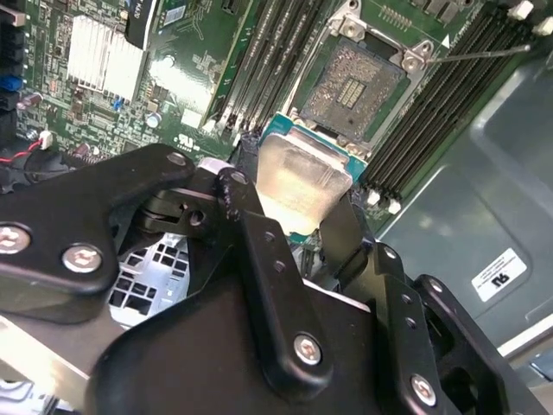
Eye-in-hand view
what depth is the cpu at 302,177 at
Answer: About 0.143 meters
what depth is the surface at 338,356 at
Answer: About 0.073 meters
what depth is the surface at 148,119 at
Answer: About 0.254 meters
